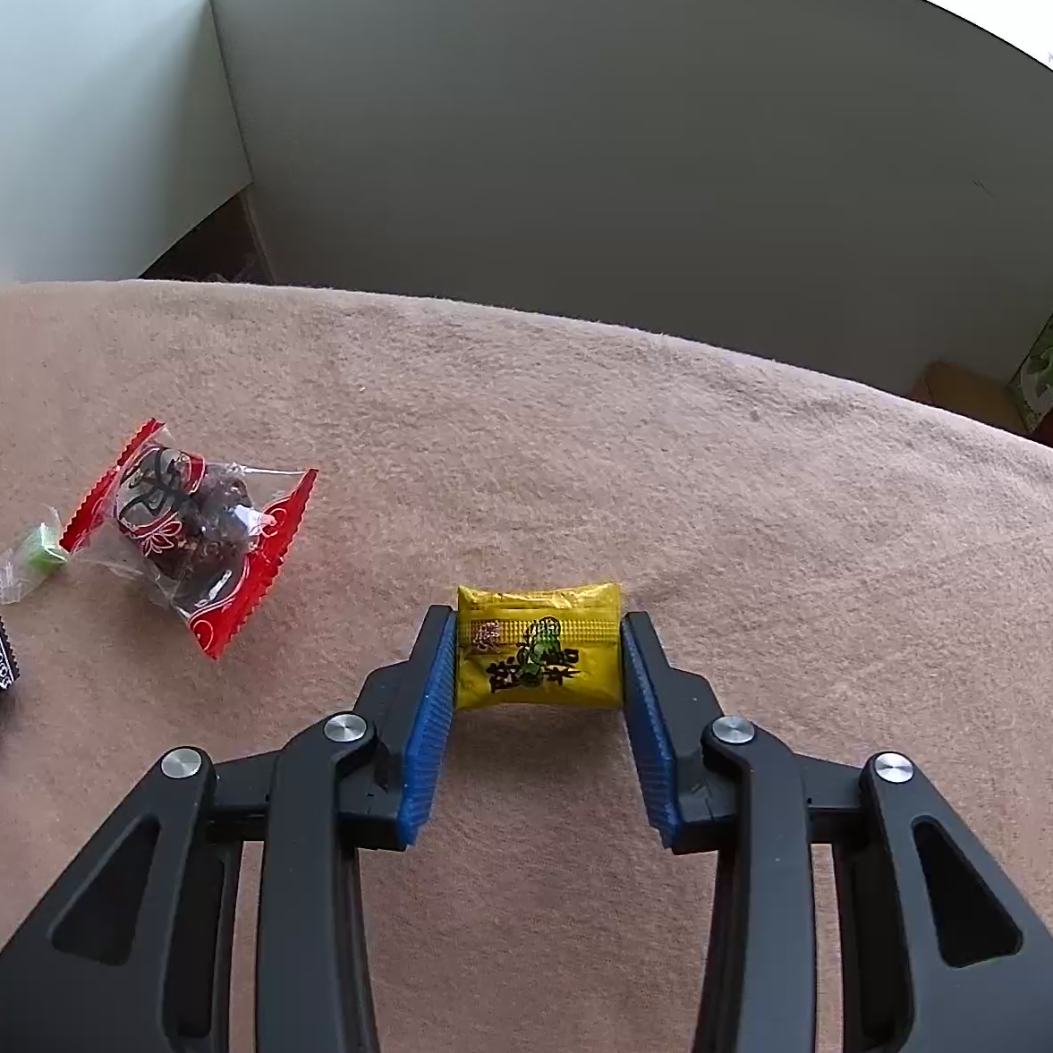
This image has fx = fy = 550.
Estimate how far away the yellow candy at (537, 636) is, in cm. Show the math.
True size ~ 2.4 cm
Endpoints: (537, 591), (539, 702)
Size in pixels = sqrt((539 - 537)**2 + (702 - 591)**2) = 111 px
Distance from the camera = focal length * true size / size in pixels = 550 * 2.4 / 111 = 11.9 cm
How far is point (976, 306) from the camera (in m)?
0.491
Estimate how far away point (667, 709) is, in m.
0.085
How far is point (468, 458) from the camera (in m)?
0.163
